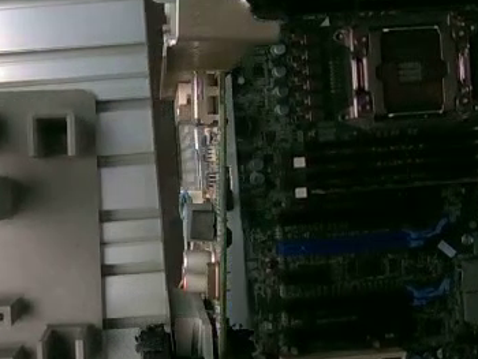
<question>the CPU socket how wide
[centimeters]</question>
<answer>8.6</answer>
